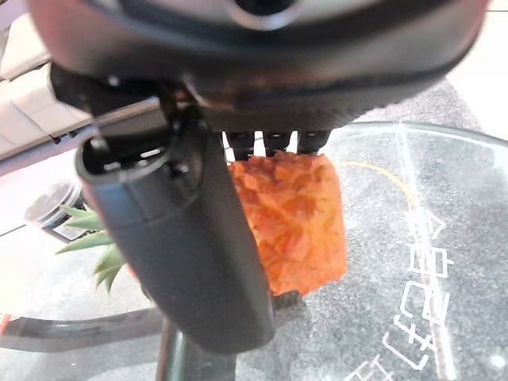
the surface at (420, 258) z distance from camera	142 mm
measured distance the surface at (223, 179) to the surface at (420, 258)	141 mm
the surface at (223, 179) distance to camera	62 mm
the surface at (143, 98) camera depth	48 mm
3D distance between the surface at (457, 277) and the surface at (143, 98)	169 mm
